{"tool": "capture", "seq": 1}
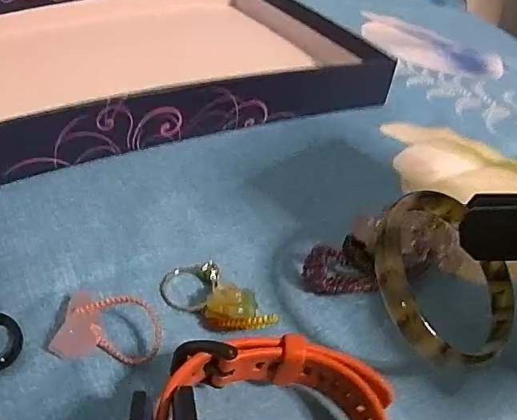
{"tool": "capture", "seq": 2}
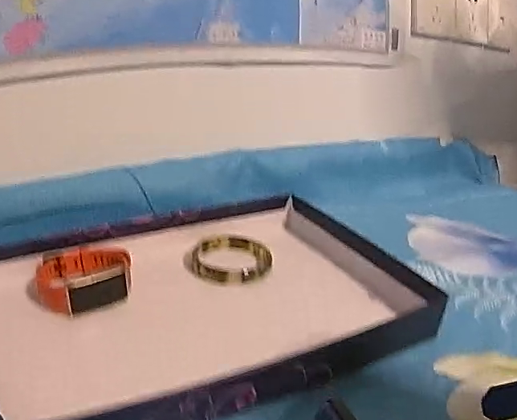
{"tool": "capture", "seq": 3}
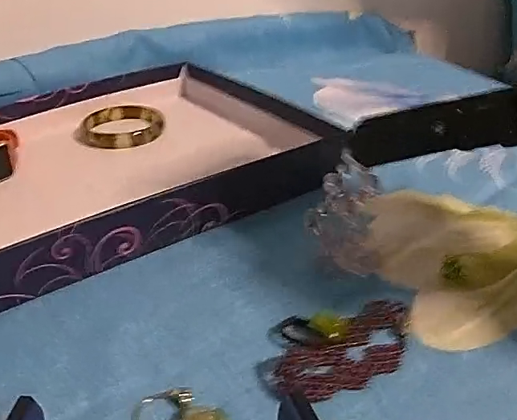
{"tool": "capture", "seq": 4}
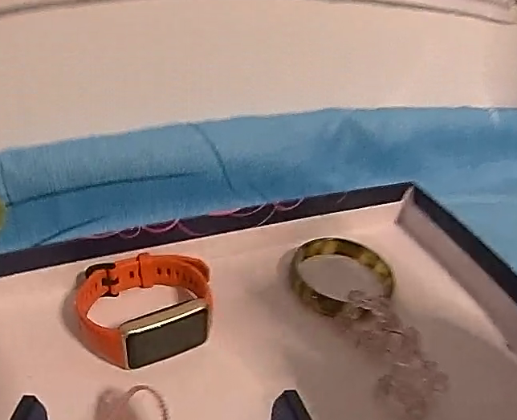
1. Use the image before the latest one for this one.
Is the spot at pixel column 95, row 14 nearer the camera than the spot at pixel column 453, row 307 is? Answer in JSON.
{"answer": false}
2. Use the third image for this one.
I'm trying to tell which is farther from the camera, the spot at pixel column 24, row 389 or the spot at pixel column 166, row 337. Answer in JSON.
{"answer": "spot at pixel column 166, row 337"}
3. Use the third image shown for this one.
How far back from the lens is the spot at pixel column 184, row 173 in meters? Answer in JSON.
{"answer_m": 0.302}
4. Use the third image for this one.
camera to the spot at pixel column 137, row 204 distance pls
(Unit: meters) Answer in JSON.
{"answer_m": 0.214}
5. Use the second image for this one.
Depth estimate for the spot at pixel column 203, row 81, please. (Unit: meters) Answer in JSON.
{"answer_m": 0.470}
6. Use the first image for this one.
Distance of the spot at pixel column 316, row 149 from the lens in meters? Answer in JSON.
{"answer_m": 0.251}
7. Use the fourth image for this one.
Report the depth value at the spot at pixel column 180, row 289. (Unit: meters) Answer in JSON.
{"answer_m": 0.256}
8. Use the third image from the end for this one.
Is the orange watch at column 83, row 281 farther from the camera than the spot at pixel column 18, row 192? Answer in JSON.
{"answer": false}
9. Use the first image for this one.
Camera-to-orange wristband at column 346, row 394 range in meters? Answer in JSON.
{"answer_m": 0.138}
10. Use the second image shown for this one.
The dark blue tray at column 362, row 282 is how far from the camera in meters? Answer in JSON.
{"answer_m": 0.368}
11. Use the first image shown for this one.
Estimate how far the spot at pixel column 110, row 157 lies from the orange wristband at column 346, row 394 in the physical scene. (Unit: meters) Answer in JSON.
{"answer_m": 0.146}
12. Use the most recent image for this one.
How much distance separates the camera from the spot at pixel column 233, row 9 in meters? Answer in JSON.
{"answer_m": 0.320}
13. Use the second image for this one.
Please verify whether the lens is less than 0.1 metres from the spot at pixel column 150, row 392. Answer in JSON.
{"answer": false}
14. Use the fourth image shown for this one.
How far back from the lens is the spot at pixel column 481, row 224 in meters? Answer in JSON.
{"answer_m": 0.357}
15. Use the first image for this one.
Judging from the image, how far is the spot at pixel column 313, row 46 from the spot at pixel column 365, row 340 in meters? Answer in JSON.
{"answer_m": 0.242}
